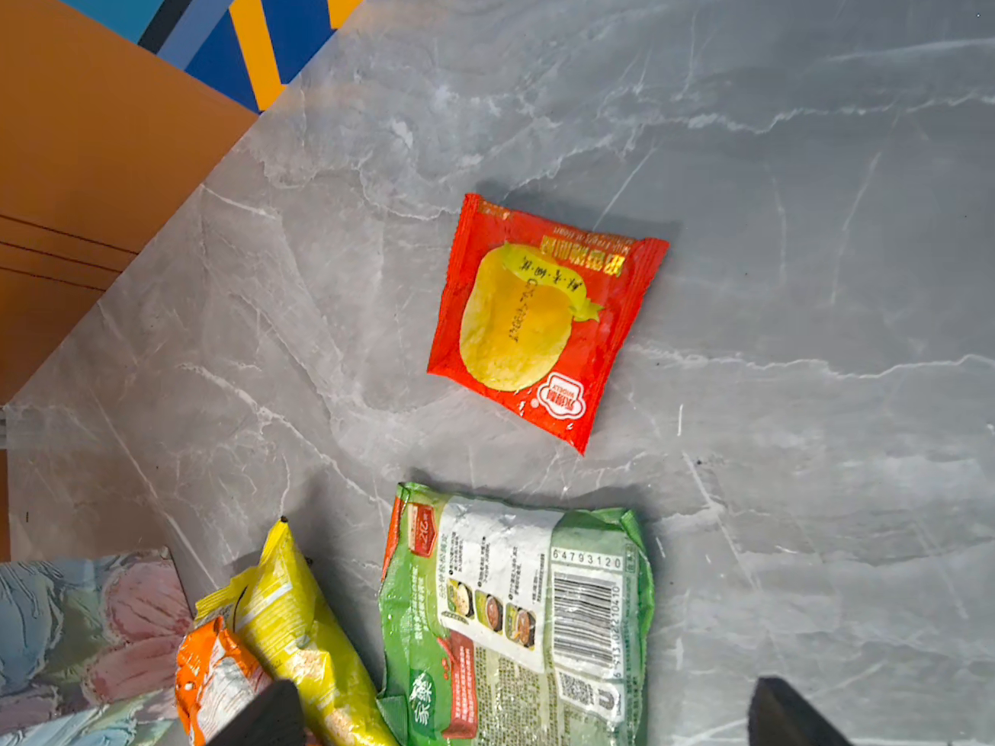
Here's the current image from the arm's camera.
Prompt: Going straight to the green packet at (x=518, y=593) from the yellow packet at (x=274, y=609), does the wrist move toward the image's left or right side?
1: right 2: left
Response: 1

Prompt: Setting something down next to the yellow packet at (x=274, y=609) but not between the yellow packet at (x=274, y=609) and the red snack packet at (x=544, y=285), which side of the yellow packet at (x=274, y=609) should it go, right or left?
1: right 2: left
Response: 2

Prompt: If the image is revealed gradually from the bottom up, which of the red snack packet at (x=544, y=285) or the yellow packet at (x=274, y=609) appears last?
1: the yellow packet 2: the red snack packet
Response: 2

